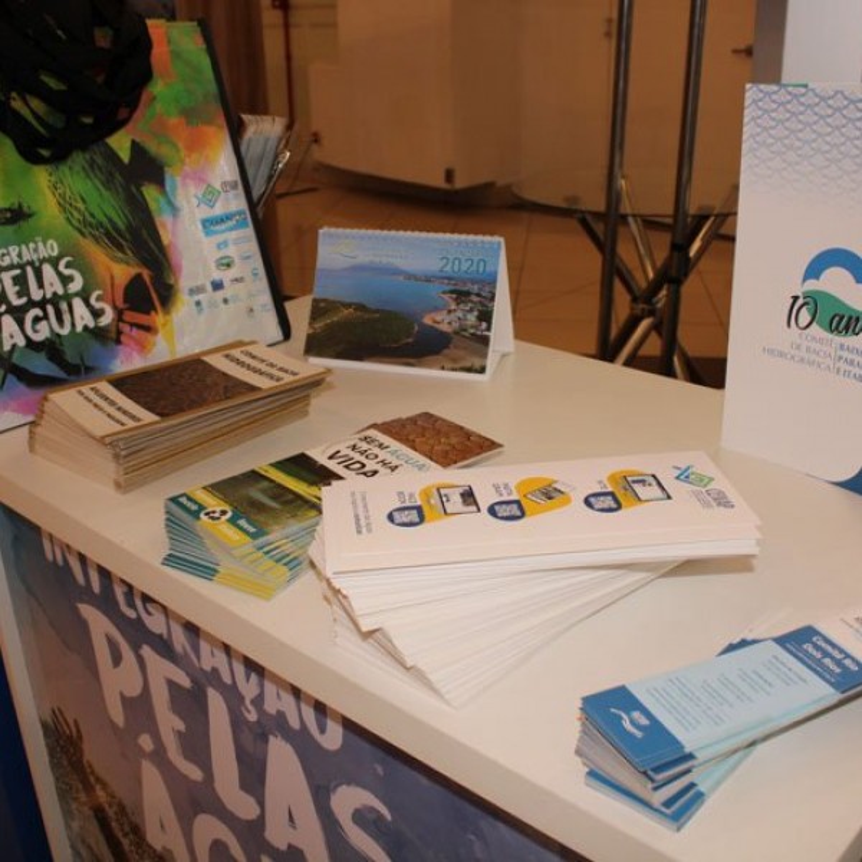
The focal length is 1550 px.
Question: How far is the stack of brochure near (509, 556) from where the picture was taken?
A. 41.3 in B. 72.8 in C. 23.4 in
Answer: A

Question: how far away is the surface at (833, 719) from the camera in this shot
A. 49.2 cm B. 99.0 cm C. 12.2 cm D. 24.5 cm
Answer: B

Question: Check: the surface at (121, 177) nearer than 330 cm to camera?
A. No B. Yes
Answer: B

